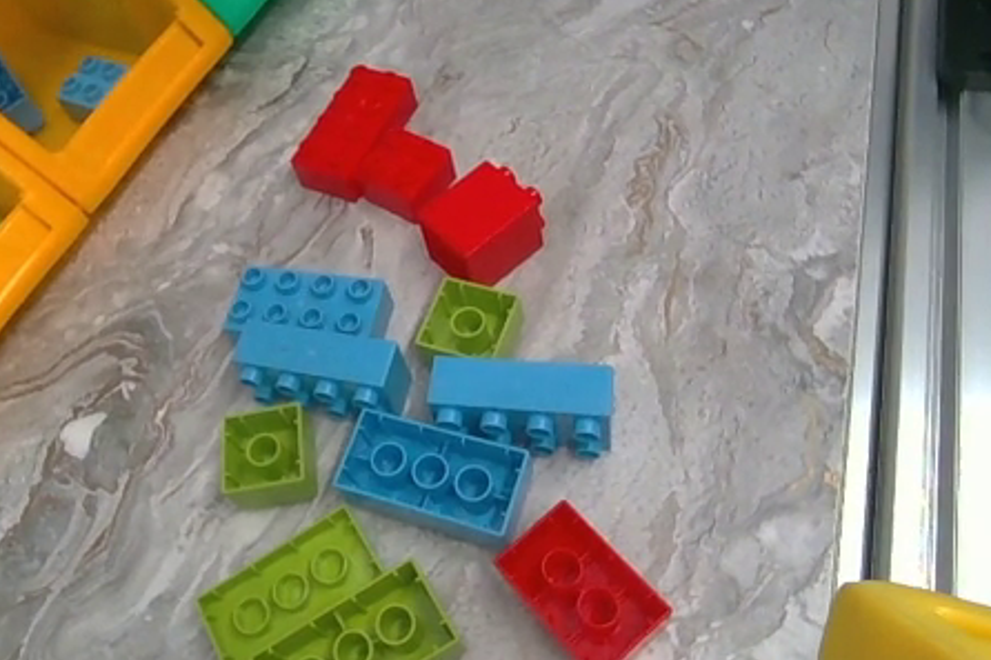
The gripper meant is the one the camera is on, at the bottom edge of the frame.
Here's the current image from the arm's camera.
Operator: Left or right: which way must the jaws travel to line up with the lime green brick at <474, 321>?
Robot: Right.
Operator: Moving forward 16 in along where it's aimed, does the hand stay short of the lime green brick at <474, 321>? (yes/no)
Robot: No.
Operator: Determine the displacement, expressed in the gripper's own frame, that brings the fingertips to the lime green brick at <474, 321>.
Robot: 1.4 in to the right; 3.1 in down; 9.3 in forward.
